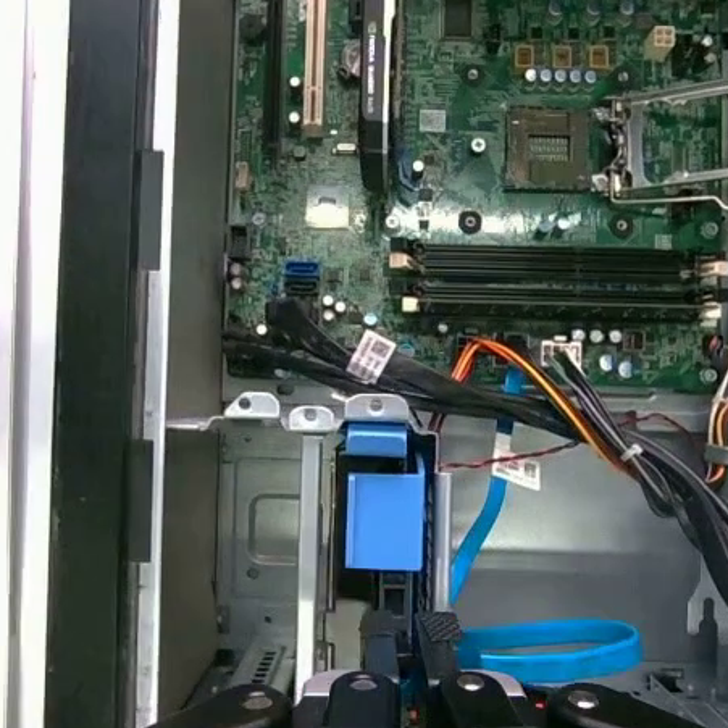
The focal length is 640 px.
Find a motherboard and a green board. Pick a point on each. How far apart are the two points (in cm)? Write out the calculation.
Motherboard: pixel (426, 146), depth ≈ 31.9 cm
Green board: pixel (456, 108), depth ≈ 31.9 cm
Offset across the image ≈ 2.4 cm
Depth offset = 31.9 − 31.9 = 0.0 cm
Distance = √(offset across the image² + depth offset²) = √(2.4² + 0.0²) = 2.4 cm
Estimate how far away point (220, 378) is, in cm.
31.6
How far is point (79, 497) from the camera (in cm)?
16.0
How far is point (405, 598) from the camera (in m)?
0.178
